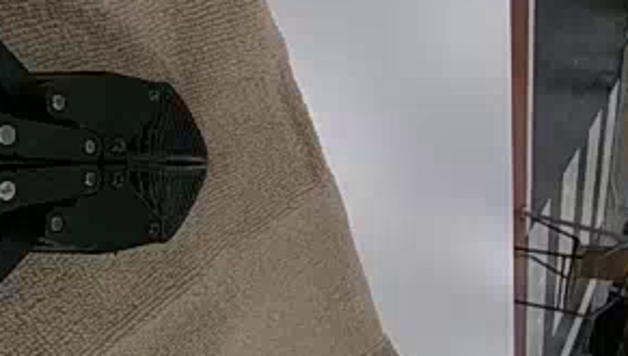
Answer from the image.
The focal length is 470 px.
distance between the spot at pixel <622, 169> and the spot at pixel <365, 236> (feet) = 25.3
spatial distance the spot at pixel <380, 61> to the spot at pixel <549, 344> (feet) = 18.6
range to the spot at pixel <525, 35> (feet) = 9.3
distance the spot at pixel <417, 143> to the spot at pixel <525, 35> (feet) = 9.6
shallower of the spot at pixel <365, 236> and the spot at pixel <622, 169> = spot at pixel <365, 236>
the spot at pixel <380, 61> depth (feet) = 0.9
